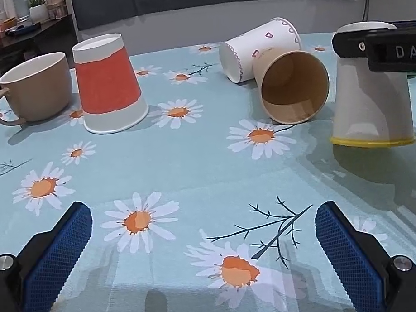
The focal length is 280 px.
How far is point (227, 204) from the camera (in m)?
0.186
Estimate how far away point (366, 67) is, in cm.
16.5
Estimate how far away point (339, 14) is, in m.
1.037
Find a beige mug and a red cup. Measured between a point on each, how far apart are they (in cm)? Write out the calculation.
Beige mug: pixel (35, 87), depth ≈ 28.9 cm
Red cup: pixel (109, 85), depth ≈ 26.3 cm
Gap in the image plane ≈ 10.7 cm
Depth gap = 28.9 − 26.3 = 2.6 cm
Distance = √(gap in the image plane² + depth gap²) = √(10.7² + 2.6²) = 11.0 cm
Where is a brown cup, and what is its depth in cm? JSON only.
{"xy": [294, 87], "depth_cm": 30.0}
